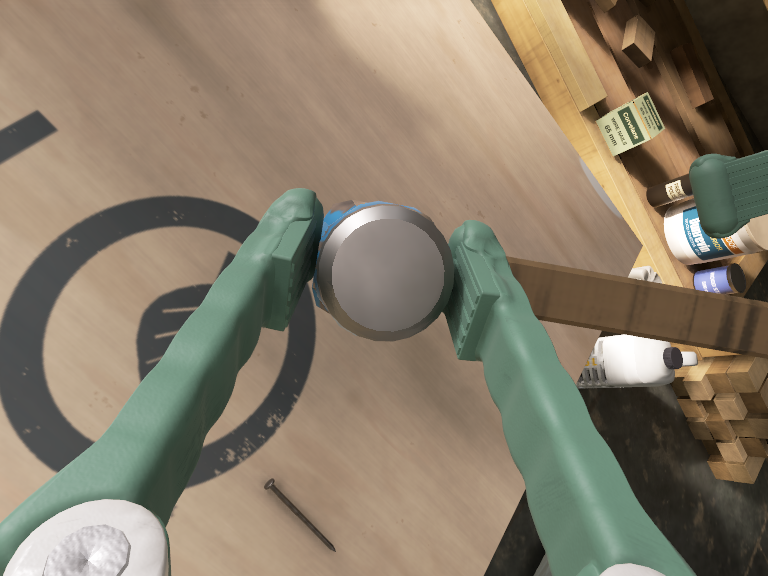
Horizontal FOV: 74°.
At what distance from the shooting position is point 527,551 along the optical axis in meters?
1.318

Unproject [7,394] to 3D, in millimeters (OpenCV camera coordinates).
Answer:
(-184, 52, 250)

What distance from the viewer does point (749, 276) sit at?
205.1 cm

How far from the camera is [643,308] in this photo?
0.678 feet

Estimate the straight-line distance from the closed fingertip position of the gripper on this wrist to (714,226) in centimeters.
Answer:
14.4

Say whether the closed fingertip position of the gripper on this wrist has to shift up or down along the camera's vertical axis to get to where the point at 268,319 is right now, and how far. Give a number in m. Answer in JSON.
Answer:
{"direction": "down", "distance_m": 0.022}

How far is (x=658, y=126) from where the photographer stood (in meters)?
1.619

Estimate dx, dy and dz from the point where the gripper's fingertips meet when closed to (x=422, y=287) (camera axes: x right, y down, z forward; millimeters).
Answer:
(12, 13, -27)

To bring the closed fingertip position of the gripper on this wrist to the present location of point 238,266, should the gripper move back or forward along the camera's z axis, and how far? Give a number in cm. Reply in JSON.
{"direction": "back", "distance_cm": 4.5}

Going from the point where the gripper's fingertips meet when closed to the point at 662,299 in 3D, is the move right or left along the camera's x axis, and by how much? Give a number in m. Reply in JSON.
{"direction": "right", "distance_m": 0.113}

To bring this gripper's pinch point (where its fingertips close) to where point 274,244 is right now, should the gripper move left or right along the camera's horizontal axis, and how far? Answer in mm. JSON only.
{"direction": "left", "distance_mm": 29}

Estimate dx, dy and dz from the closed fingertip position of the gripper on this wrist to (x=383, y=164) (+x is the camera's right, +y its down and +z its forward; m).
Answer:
(0.000, -0.084, 0.223)

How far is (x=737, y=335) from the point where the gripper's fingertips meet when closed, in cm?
15.6

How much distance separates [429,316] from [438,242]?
0.072 feet

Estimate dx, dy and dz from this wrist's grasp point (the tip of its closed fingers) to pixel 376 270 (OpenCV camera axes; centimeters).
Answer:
(-0.1, 0.8, -3.0)

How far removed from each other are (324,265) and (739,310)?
0.580ft

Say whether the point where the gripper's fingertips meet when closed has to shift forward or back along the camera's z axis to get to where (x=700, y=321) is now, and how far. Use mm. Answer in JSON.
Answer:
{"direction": "forward", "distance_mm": 34}

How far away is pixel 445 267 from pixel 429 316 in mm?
15

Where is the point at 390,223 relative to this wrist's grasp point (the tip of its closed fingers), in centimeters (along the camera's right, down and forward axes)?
(0.3, -0.5, -3.0)

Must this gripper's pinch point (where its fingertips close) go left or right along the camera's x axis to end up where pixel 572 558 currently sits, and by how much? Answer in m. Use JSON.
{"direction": "right", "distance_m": 0.034}
